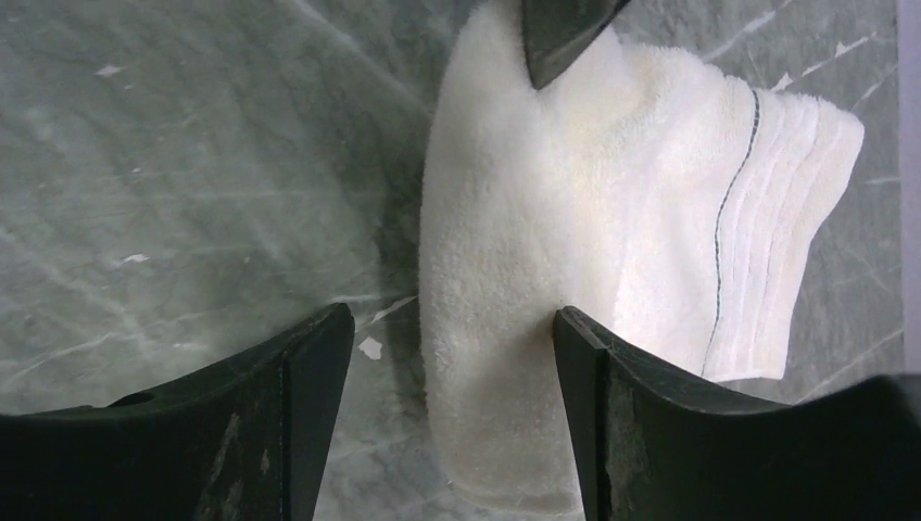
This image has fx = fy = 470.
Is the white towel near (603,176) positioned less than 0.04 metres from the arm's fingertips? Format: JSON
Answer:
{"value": false}
